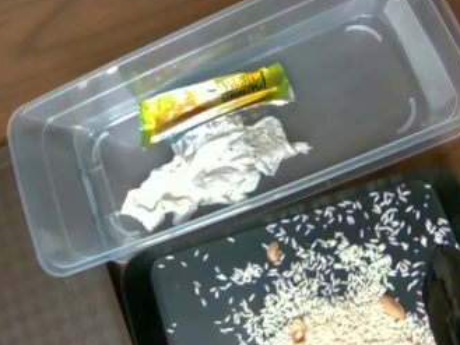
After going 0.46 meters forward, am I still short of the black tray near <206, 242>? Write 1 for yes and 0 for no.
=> 0
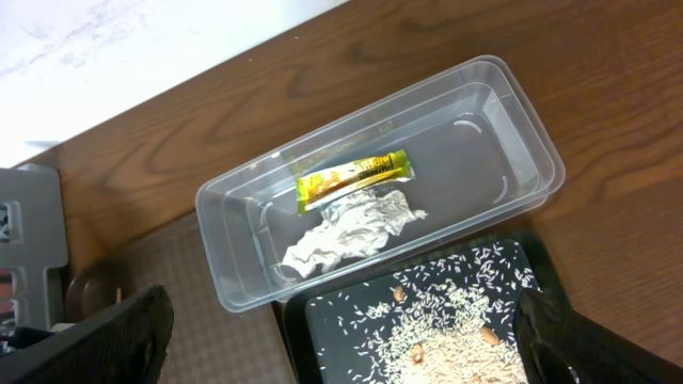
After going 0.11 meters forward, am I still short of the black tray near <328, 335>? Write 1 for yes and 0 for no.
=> 1
